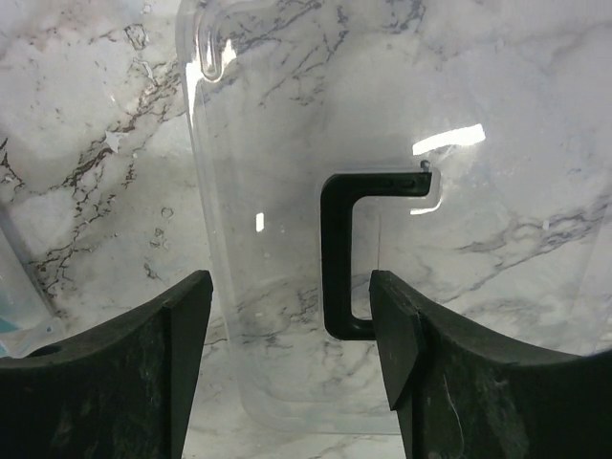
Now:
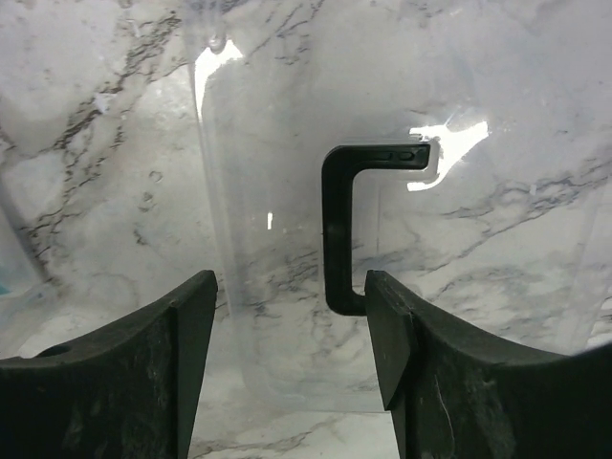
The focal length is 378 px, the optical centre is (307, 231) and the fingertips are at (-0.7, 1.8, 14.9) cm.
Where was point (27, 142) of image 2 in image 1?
[36, 179]
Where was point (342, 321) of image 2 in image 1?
[353, 351]
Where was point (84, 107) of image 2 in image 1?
[95, 146]
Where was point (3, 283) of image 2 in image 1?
[10, 319]
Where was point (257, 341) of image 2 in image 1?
[267, 371]
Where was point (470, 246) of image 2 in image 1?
[482, 279]
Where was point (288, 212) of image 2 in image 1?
[289, 245]
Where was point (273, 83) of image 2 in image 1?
[287, 122]
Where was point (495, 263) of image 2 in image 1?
[507, 295]
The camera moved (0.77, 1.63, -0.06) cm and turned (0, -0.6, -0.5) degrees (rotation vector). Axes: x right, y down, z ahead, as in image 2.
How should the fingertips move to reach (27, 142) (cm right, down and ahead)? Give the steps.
In image 1: (36, 179)
Lens distortion: small
Without the rotation = (36, 179) rotated by (0, 0.6, 0.5) degrees = (42, 177)
Disparity in y = 177 - 142 = 35 px
Pixels from centre = 177 - 231 = -54 px
Depth = (focal length × move down - pixels from centre × move ahead) / disparity = (378 × 1.63 - (-54) × (-0.06)) / 35 = (616.14 - 3.24) / 35 = 612.9 / 35 = 17.5 cm
Right of the camera ≈ -13.2 cm
Down from the camera ≈ -4.2 cm
Offset = (right, down, depth) - fingertips = (-13.2, -4.2, 17.5) - (-0.7, 1.8, 14.9) = (-12.5, -6.0, 2.6) cm
Would the fingertips close on that exact spot? no
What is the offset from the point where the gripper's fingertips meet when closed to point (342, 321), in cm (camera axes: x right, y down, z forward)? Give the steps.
In image 1: (353, 351)
Lens distortion: small
Without the rotation = (353, 351) rotated by (0, 0.6, 0.5) degrees = (356, 352)
Disparity in y = 352 - 321 = 31 px
Pixels from centre = 352 - 231 = 121 px
Depth = (focal length × move down - pixels from centre × move ahead) / disparity = (378 × 1.63 - 121 × (-0.06)) / 31 = (616.14 - (-7.26)) / 31 = 623.4 / 31 = 20.1 cm
Right of the camera = (x - centre x) × depth / focal length = (342 - 307) × 20.1 / 378 = 1.9 cm
Down from the camera = (y - centre y) × depth / focal length = (321 - 231) × 20.1 / 378 = 4.8 cm
Offset = (right, down, depth) - fingertips = (1.9, 4.8, 20.1) - (-0.7, 1.8, 14.9) = (2.6, 3.0, 5.2) cm
Would the fingertips close on that exact spot? no
